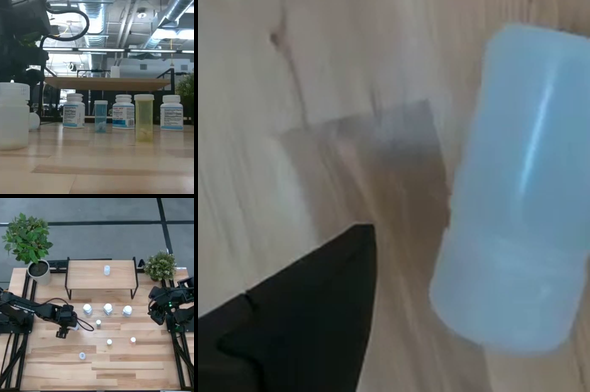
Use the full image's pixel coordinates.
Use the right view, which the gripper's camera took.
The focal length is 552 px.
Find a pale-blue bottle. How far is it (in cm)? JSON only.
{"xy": [539, 189], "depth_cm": 10.8}
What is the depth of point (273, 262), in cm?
14.6
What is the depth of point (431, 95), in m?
0.137
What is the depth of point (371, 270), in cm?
10.0
